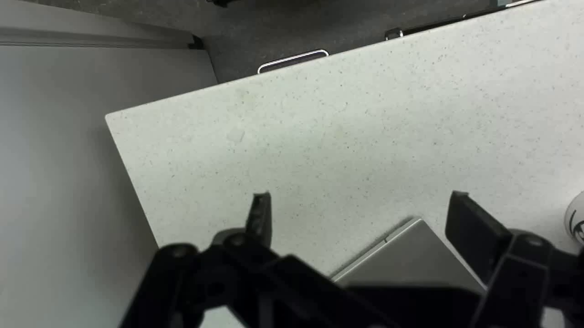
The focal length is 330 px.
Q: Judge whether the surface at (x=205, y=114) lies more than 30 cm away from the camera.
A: Yes
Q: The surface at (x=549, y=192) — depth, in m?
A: 0.416 m
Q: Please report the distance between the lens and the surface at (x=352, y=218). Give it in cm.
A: 43.4 cm
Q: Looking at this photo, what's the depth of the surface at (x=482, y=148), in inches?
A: 15.8 in
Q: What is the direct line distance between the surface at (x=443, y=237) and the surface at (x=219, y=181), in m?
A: 0.300 m
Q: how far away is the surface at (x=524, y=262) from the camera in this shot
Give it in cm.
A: 9.6 cm
